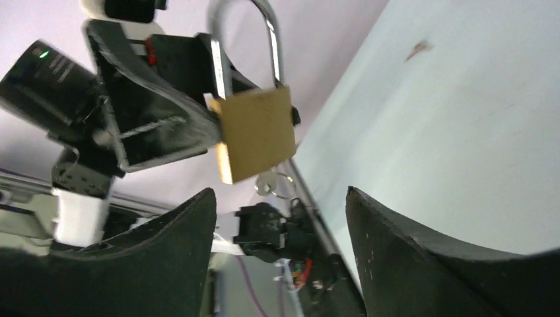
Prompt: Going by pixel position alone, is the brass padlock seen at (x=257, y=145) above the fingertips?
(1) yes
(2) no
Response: (1)

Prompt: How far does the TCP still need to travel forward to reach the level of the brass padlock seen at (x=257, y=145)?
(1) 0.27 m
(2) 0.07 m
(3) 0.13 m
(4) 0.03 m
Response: (4)

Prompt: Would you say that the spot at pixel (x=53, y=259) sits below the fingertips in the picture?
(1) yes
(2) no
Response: (1)

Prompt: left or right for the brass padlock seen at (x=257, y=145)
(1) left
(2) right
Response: (1)

